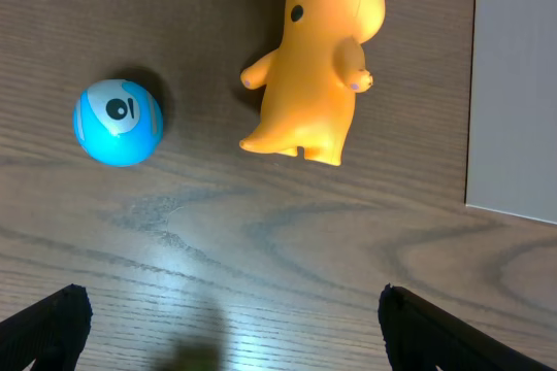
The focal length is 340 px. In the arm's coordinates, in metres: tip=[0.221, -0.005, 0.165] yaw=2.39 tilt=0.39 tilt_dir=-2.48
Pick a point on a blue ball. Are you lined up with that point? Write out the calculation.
Blue ball: at (118, 114)
Going straight down, the gripper lands at: (216, 212)
Offset right in the picture ~ -0.061 m
Offset up in the picture ~ 0.069 m
Picture right, in the arm's axes = (cos(yaw), sin(yaw)) = (cos(2.39), sin(2.39)) = (-0.731, 0.683)
Picture up, in the arm's axes = (-sin(yaw), cos(yaw)) = (-0.683, -0.731)
Move = offset right * picture right + offset up * picture up = -0.061 * (-0.731, 0.683) + 0.069 * (-0.683, -0.731) = (-0.003, -0.092) m
Target = tip + move = (0.221, -0.005) + (-0.003, -0.092) = (0.218, -0.097) m
Distance to move = sqrt((-0.003)**2 + (-0.092)**2) = 0.092 m
Lined up (within 0.02 m)? 0.092 >= 0.02, so no
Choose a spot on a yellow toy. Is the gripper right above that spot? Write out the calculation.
Yellow toy: at (313, 72)
Going straight down, the gripper lands at: (216, 212)
Offset right in the picture ~ 0.058 m
Offset up in the picture ~ 0.096 m
Picture right, in the arm's axes = (cos(yaw), sin(yaw)) = (cos(2.39), sin(2.39)) = (-0.731, 0.683)
Picture up, in the arm's axes = (-sin(yaw), cos(yaw)) = (-0.683, -0.731)
Move = offset right * picture right + offset up * picture up = 0.058 * (-0.731, 0.683) + 0.096 * (-0.683, -0.731) = (-0.108, -0.031) m
Target = tip + move = (0.221, -0.005) + (-0.108, -0.031) = (0.113, -0.036) m
Distance to move = sqrt((-0.108)**2 + (-0.031)**2) = 0.112 m
Lined up (within 0.02 m)? 0.112 >= 0.02, so no
